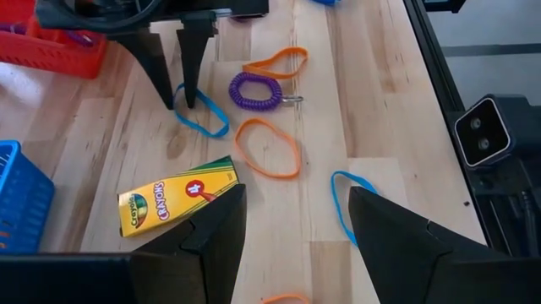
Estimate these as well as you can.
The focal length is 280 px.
### Moving the yellow crayon packet at (167, 199) which way, left or right, would make it less off-centre in the picture? Format: JSON
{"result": "right"}

### If the image were flipped top-to-bottom, would the purple coil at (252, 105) lie to the left or right of the yellow crayon packet at (167, 199)? Format: JSON
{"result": "right"}

### If the gripper ignored the item closer to the image's top edge, which of the purple coil or the yellow crayon packet at (167, 199) would it pick? Format: JSON
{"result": "the yellow crayon packet"}

